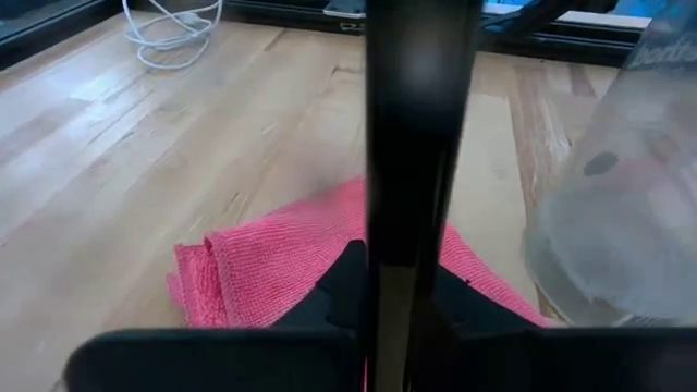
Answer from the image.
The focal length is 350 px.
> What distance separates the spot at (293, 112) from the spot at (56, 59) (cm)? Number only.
27.8
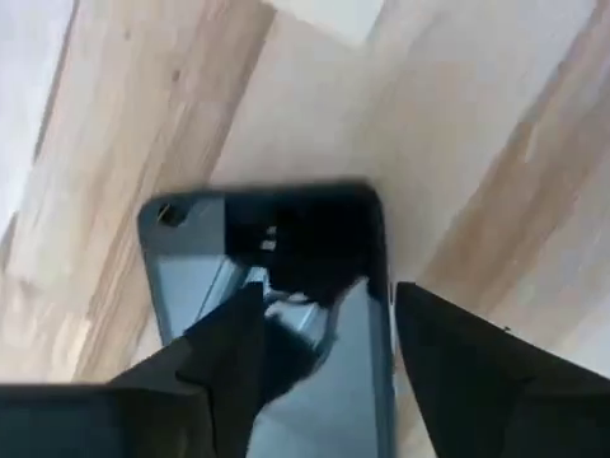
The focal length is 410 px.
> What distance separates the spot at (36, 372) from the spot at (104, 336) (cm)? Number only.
4.2
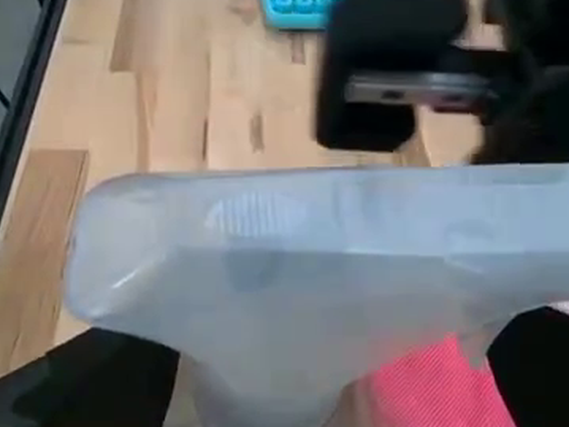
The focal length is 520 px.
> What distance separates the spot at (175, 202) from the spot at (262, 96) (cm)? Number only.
41.4
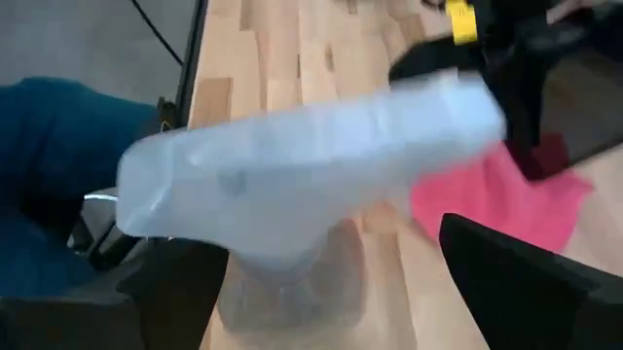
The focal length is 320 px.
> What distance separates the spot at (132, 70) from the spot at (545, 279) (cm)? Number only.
210.2
